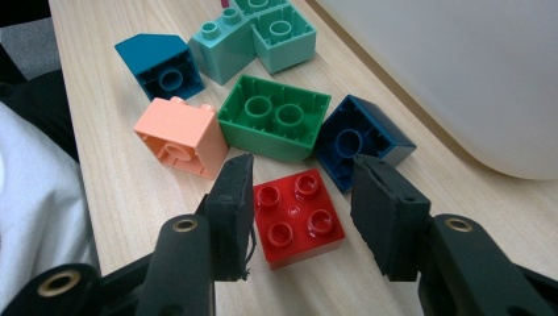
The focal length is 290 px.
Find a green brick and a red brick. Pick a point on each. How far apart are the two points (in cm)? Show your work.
Green brick: pixel (275, 123), depth ≈ 13.7 cm
Red brick: pixel (299, 213), depth ≈ 11.7 cm
Gap across the image ≈ 4.1 cm
Depth gap = 13.7 - 11.7 = 2.0 cm
Total distance = sqrt(gap across the image^2 + depth gap^2) = sqrt(4.1^2 + 2.0^2) = 4.6 cm
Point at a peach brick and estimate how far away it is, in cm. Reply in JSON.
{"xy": [178, 134], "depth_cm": 12.1}
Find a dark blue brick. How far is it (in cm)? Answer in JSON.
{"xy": [362, 140], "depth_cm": 12.3}
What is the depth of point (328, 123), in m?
0.135
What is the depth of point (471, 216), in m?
0.129
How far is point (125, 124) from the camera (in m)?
0.166
